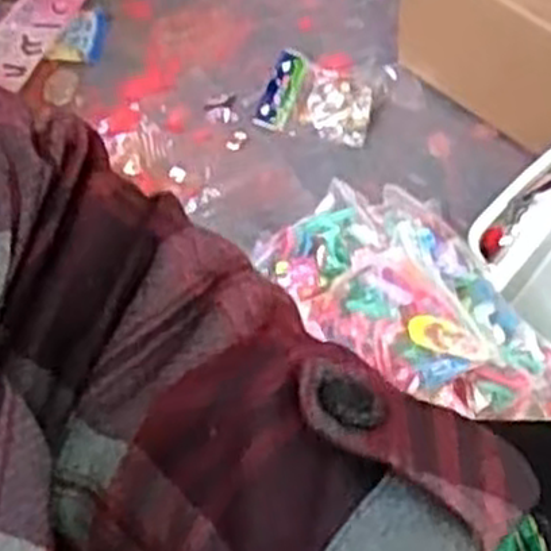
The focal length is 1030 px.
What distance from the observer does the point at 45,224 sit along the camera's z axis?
30.1 cm

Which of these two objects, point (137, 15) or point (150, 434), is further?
point (137, 15)

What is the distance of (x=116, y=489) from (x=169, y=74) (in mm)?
784

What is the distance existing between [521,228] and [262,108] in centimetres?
31.8

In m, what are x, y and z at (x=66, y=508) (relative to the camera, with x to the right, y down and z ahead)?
(-0.059, 0.066, 0.299)

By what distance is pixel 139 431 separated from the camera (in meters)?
0.278

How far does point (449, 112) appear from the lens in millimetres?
1006

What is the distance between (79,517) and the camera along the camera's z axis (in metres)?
0.299

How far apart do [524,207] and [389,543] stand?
605 millimetres

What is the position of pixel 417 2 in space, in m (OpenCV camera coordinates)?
(0.132, -0.254, 0.950)

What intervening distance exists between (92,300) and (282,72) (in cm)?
74.9

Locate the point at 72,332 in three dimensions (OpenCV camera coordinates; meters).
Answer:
(-0.057, 0.016, 0.294)

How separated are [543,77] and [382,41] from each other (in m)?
0.195

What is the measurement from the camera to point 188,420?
0.897 ft

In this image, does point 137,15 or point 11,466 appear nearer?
point 11,466

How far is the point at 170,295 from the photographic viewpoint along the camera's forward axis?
296 millimetres

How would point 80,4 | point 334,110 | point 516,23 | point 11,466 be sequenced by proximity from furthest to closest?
point 80,4 > point 334,110 > point 516,23 > point 11,466

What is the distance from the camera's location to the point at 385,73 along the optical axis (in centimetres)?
101.8

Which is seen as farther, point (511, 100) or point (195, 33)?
point (195, 33)

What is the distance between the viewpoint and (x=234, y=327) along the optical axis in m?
0.296

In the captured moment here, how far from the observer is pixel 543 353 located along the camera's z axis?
72.3 cm

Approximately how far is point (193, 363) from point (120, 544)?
5.5 cm

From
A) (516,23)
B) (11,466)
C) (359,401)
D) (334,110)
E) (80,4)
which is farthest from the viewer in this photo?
(80,4)
